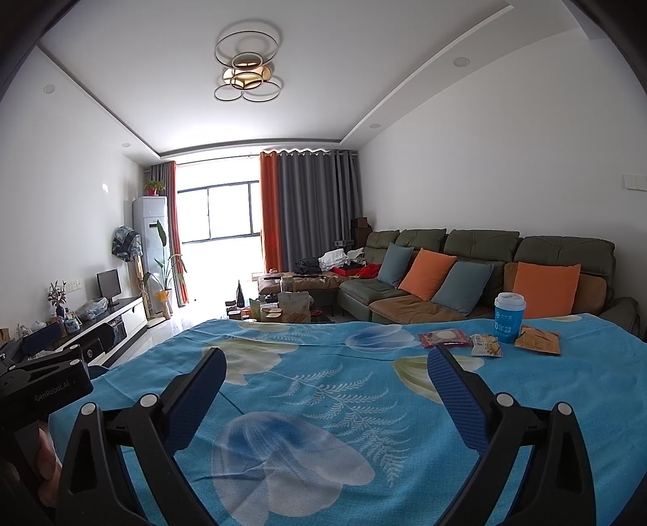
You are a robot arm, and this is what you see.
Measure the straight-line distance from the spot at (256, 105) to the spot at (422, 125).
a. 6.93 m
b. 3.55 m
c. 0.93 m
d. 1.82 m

d

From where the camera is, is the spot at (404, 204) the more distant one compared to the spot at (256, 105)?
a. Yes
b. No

a

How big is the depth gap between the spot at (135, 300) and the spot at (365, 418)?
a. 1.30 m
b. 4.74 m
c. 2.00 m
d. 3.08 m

c

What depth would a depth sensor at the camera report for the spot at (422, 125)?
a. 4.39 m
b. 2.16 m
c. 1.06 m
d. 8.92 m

b

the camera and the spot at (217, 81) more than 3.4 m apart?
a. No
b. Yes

a

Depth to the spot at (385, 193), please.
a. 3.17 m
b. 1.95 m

a

